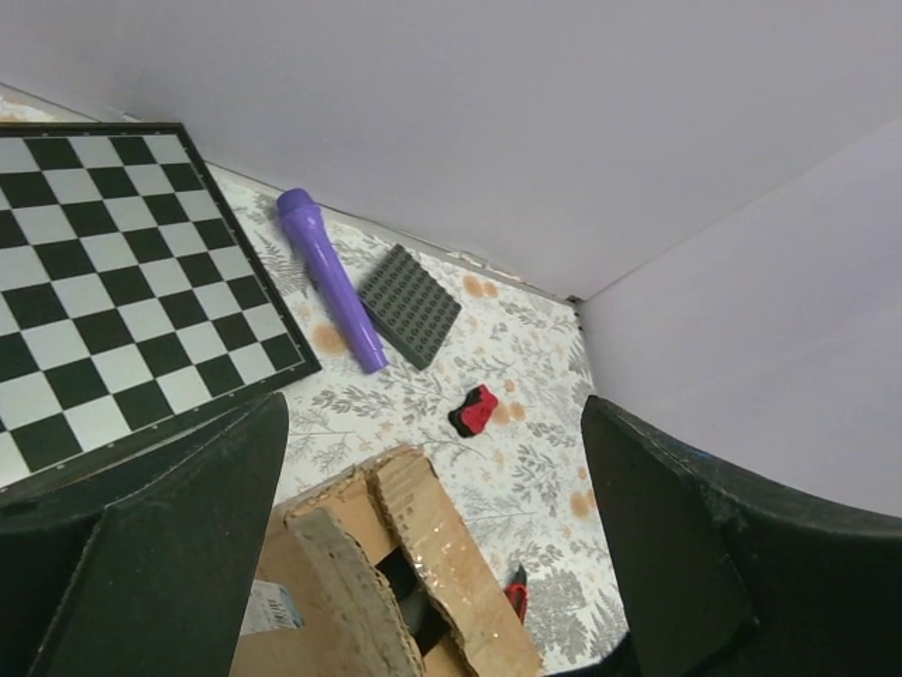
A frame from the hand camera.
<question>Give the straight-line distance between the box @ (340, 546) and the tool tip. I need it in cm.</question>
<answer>Estimated at 14.2 centimetres.</answer>
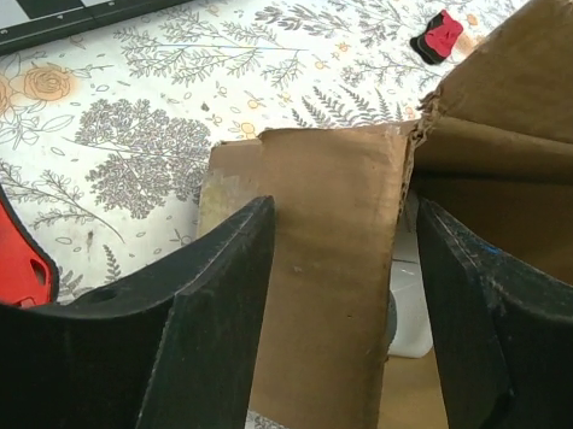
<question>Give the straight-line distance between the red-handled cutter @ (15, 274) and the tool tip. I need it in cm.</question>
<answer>Estimated at 20.7 centimetres.</answer>
